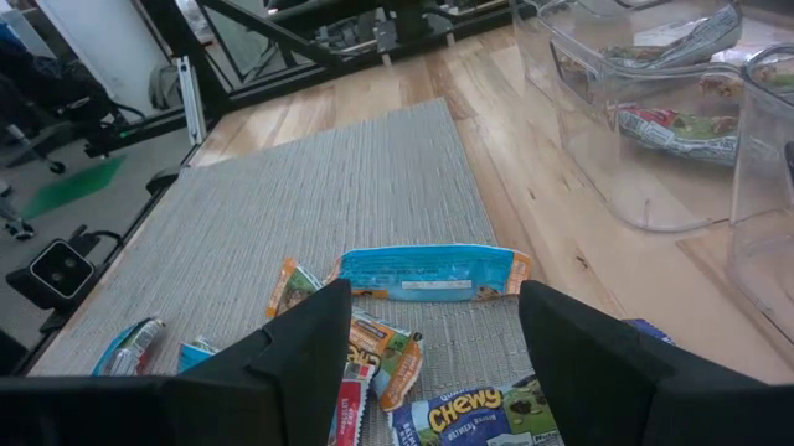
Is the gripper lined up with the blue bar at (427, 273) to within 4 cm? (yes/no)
no
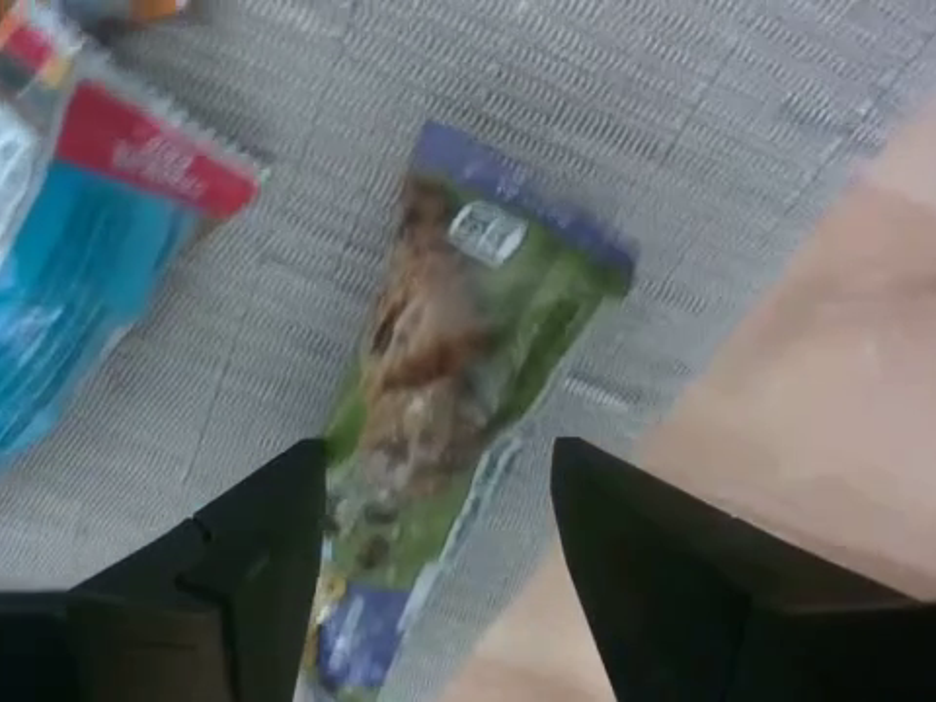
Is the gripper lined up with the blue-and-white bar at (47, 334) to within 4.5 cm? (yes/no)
no
